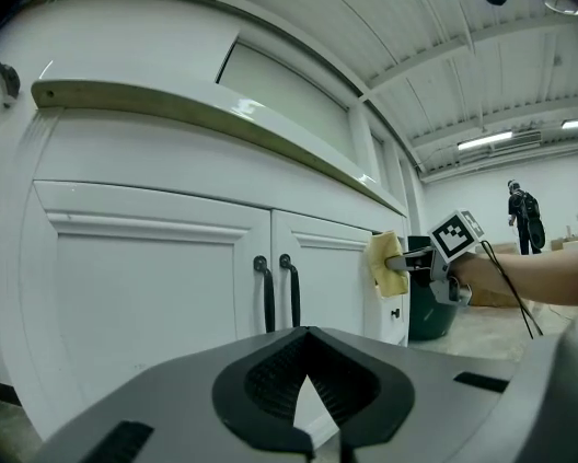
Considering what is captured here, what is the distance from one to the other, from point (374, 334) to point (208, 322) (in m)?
0.404

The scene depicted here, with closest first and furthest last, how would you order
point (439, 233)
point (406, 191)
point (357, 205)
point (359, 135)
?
1. point (439, 233)
2. point (357, 205)
3. point (359, 135)
4. point (406, 191)

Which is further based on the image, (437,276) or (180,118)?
(437,276)

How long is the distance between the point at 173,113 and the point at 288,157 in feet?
0.573

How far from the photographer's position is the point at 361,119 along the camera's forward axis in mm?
1892

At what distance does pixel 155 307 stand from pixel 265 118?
261 millimetres

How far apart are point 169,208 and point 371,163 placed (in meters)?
2.073

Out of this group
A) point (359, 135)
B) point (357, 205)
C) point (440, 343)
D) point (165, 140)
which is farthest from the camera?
point (359, 135)

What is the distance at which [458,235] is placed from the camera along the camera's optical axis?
0.185 metres

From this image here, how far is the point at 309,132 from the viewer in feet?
0.872

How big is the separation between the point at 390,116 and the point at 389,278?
10.497 ft

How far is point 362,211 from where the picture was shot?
0.386 m

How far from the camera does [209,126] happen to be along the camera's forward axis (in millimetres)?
187

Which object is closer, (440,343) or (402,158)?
(440,343)

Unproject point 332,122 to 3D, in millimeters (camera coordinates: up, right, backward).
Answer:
(1293, 479, -1719)

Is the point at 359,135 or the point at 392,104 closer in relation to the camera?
the point at 359,135

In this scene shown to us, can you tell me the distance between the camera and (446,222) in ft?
0.666

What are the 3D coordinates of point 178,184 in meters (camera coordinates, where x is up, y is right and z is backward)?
(0.052, -0.120, -0.164)

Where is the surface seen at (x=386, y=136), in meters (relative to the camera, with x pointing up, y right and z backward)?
(1.833, 1.790, -2.585)

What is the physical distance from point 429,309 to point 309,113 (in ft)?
6.376

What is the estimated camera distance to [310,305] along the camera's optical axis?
0.805 ft

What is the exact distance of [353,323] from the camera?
30.5cm

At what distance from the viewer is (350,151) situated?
1.828m
